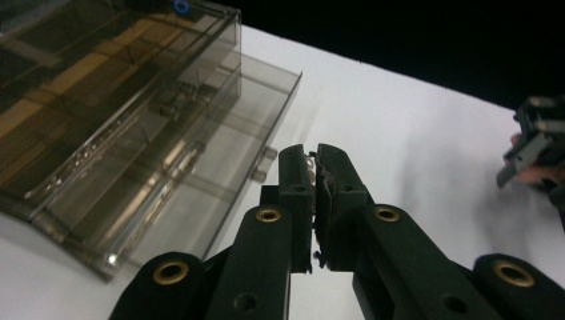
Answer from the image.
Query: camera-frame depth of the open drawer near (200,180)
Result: 27.5 cm.
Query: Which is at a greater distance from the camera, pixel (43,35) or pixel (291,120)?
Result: Pixel (291,120).
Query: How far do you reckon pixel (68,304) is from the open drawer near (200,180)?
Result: 13.2 cm.
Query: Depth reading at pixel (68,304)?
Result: 20.2 cm.
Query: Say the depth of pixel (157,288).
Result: 5.4 cm.
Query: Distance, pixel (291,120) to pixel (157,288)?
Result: 29.7 cm.
